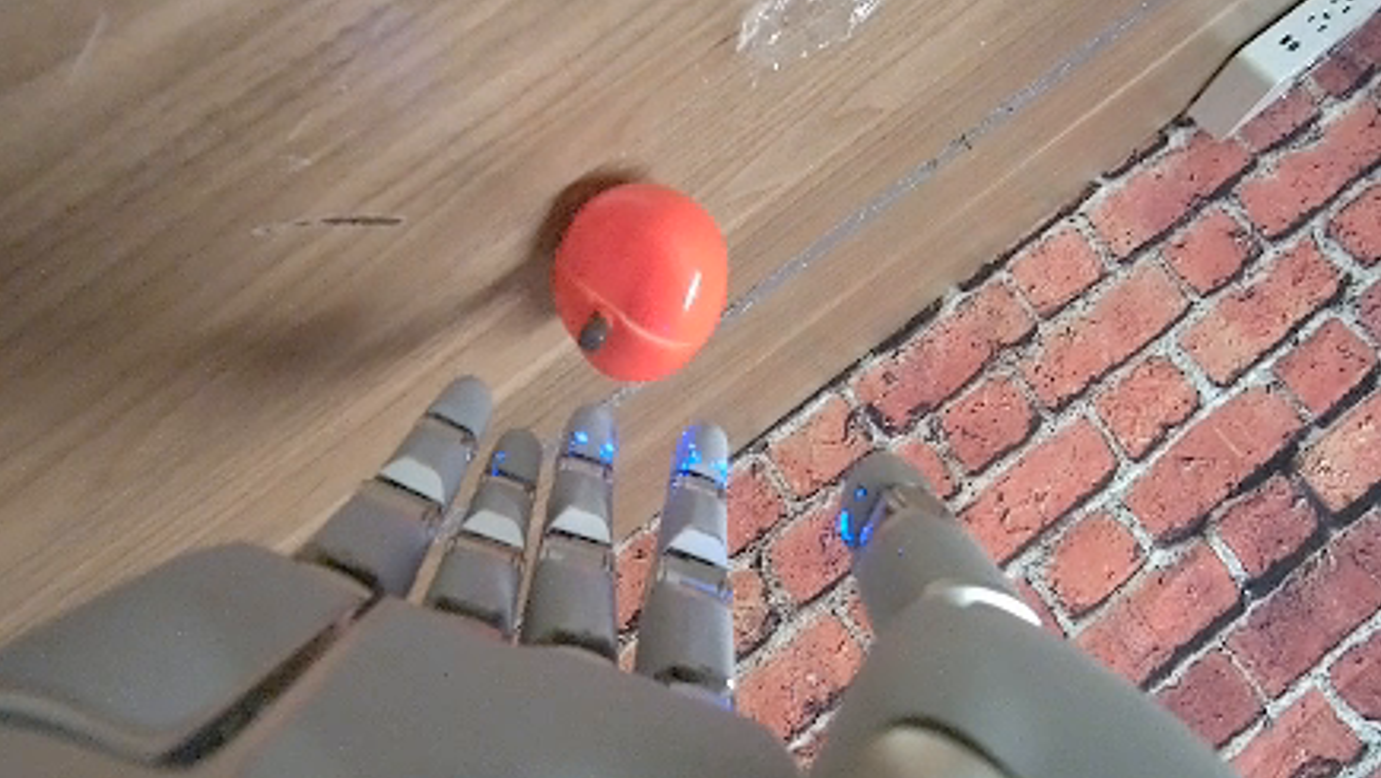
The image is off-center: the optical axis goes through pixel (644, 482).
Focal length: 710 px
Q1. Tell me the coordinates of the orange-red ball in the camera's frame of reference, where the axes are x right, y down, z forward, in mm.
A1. (0, -61, 210)

